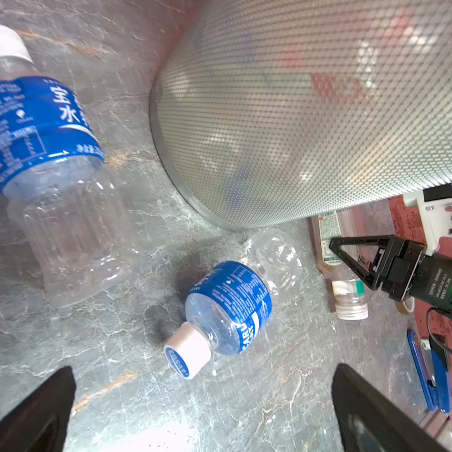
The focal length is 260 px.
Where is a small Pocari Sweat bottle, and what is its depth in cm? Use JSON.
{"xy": [233, 299], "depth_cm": 20.2}
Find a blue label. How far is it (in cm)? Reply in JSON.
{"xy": [28, 123], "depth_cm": 14.0}
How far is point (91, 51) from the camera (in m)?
0.244
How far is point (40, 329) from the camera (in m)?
0.174
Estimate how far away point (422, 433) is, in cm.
6.4
